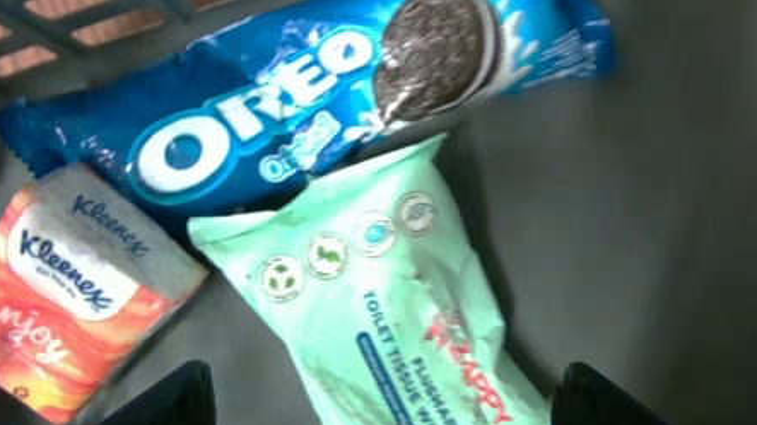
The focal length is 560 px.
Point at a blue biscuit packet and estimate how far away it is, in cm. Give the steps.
Position in the image: (477, 24)
Edges: (288, 7), (346, 155)
Size in the image = sqrt((346 - 288)^2 + (155 - 7)^2) = 159 px
True size: about 5.3 cm
Depth = focal length * true size / size in the image = 560 * 5.3 / 159 = 18.7 cm
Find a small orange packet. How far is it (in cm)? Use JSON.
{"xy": [79, 279], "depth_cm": 15.3}
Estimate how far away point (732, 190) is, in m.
0.208
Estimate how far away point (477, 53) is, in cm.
17.8
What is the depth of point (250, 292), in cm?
17.2
